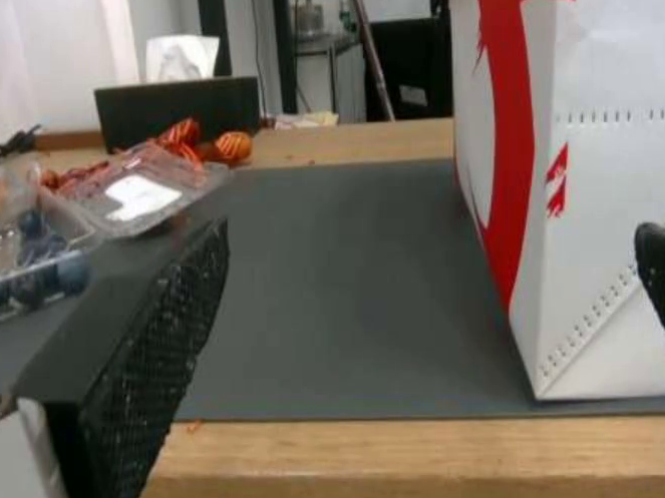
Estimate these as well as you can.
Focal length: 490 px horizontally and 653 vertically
Which is further off, the spot at pixel x=257, y=489 or the spot at pixel x=425, y=230?
[A] the spot at pixel x=425, y=230
[B] the spot at pixel x=257, y=489
[A] the spot at pixel x=425, y=230
Judge whether the spot at pixel x=270, y=424 lies more than 60 cm away from the camera.
[A] Yes
[B] No
[B] No
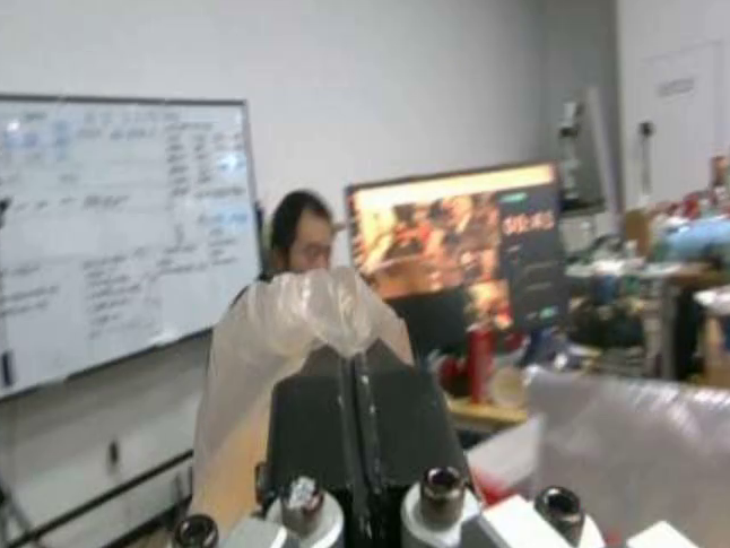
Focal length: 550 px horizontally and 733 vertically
Which is further off, the spot at pixel x=98, y=146 or the spot at pixel x=677, y=442?
[A] the spot at pixel x=98, y=146
[B] the spot at pixel x=677, y=442
[A] the spot at pixel x=98, y=146
Judge whether the spot at pixel x=423, y=210 lies more than 71 cm away from the camera.
[A] No
[B] Yes
[B] Yes
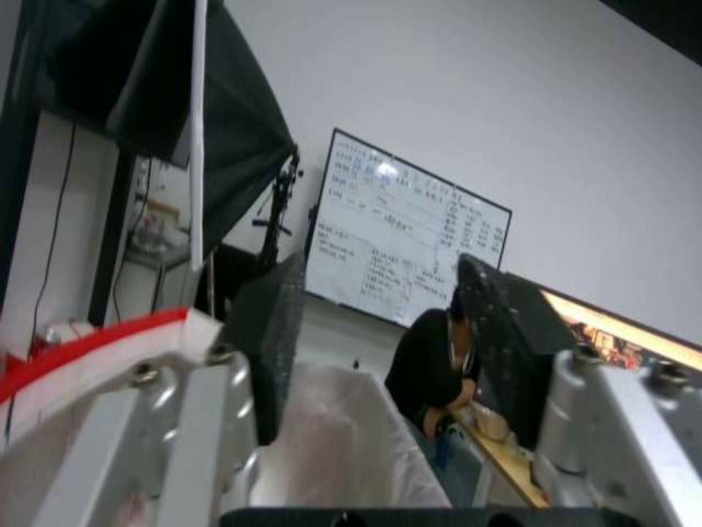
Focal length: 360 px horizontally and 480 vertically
Judge whether the spot at pixel x=365, y=140 lies more than 600 cm away from the camera.
[A] No
[B] Yes
[A] No
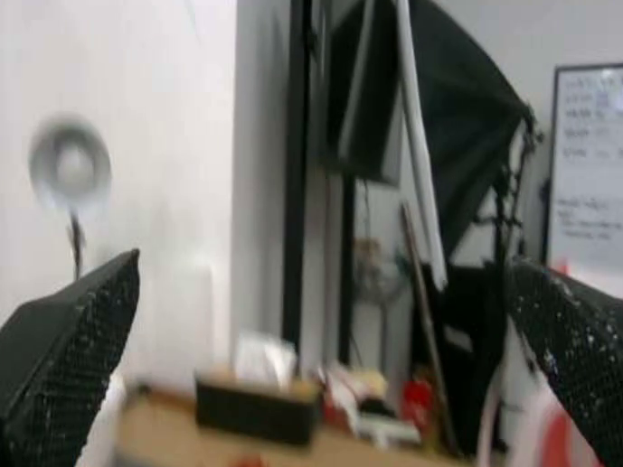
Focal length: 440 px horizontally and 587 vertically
Judge whether the spot at pixel x=528, y=126 lies more than 280 cm away from the camera.
[A] Yes
[B] No
[B] No
